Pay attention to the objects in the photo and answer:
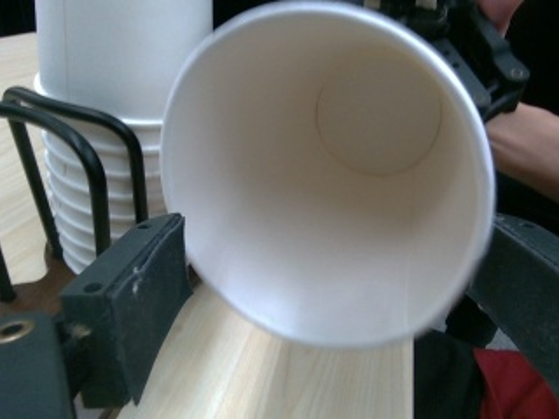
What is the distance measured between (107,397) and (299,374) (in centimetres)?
17.6

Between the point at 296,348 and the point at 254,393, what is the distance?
4.1 cm

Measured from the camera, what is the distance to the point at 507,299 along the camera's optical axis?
84mm

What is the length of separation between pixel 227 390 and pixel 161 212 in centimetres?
10.6

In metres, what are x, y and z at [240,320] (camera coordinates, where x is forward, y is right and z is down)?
(0.250, -0.026, 0.073)

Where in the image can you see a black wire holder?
(100,199)

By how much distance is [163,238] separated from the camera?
0.09 metres

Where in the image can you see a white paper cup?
(329, 175)

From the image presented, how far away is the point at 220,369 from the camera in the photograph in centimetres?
22.1

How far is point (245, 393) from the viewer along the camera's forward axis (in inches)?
8.37

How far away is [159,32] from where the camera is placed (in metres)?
0.16

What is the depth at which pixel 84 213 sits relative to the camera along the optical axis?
203 mm

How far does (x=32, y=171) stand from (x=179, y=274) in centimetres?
15.7

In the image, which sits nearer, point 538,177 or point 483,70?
point 483,70

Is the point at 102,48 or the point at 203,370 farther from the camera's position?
the point at 203,370

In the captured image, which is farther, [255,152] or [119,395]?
[255,152]

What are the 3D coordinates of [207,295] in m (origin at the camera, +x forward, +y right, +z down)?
(0.261, -0.049, 0.059)

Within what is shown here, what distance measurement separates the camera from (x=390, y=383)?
0.24 meters

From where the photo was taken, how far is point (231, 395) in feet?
0.69
